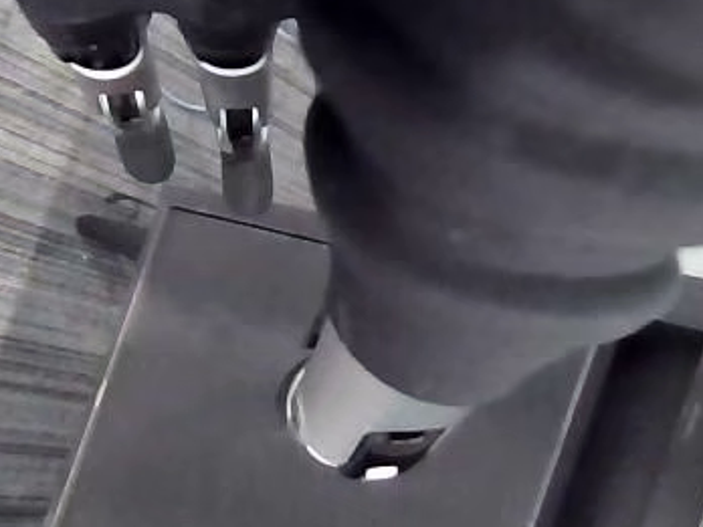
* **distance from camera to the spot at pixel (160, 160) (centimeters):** 18.6
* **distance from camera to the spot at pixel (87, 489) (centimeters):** 39.5
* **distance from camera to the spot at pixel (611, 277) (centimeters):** 6.6
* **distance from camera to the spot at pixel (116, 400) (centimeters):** 40.1
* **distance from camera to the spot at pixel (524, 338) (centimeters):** 7.0
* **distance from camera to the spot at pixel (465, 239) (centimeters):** 6.1
